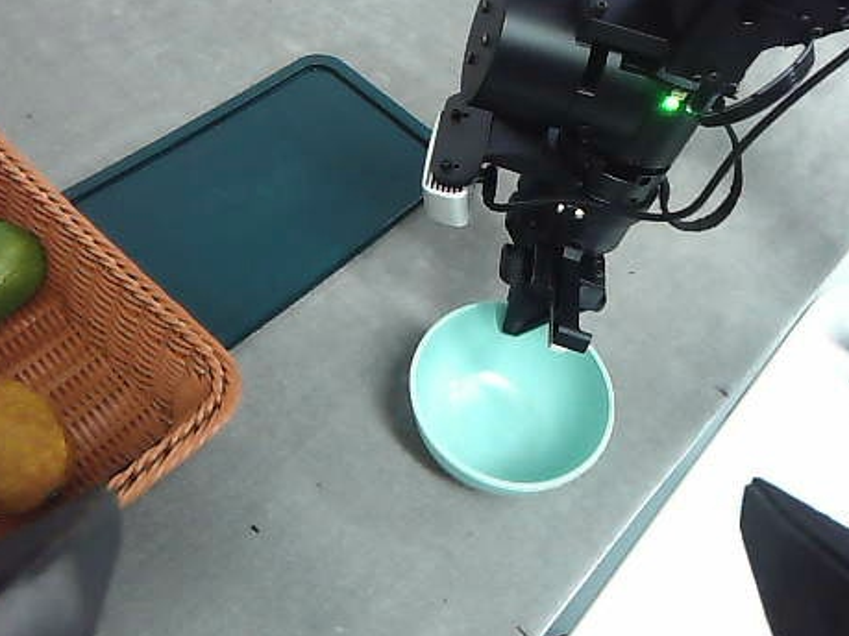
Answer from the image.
the wicker basket at column 143, row 385 approach-axis distance ahead of gripper: 338 mm.
the bowl at column 513, row 413 along-axis offset from the gripper tips: 367 mm.
the bowl at column 513, row 413 horizontal side vs hand: Right.
the wicker basket at column 143, row 385 lateral position vs fingertips: Left: 170 mm.
